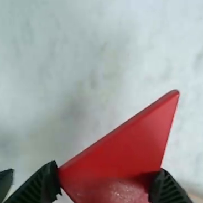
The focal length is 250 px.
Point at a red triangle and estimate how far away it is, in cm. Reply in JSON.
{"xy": [124, 150], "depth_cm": 12.1}
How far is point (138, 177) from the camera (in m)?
0.127
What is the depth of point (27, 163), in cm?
20.9
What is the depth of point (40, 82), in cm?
19.8
